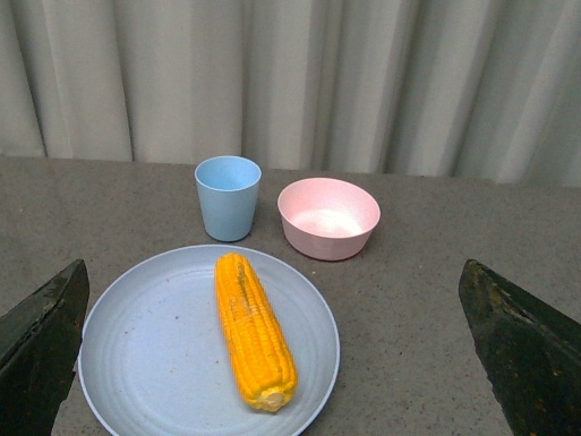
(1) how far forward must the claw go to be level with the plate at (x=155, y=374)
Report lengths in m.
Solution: 0.173 m
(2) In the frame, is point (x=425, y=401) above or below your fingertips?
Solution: Below
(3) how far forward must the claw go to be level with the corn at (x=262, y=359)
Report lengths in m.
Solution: 0.151 m
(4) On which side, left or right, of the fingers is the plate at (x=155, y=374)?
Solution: Left
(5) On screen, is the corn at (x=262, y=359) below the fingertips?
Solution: Yes
